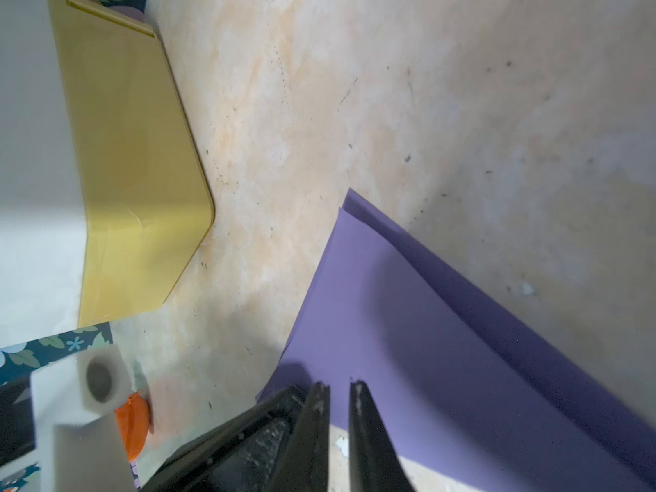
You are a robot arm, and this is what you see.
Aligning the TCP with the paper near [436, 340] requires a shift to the right.
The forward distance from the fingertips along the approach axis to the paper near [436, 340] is 13 millimeters.
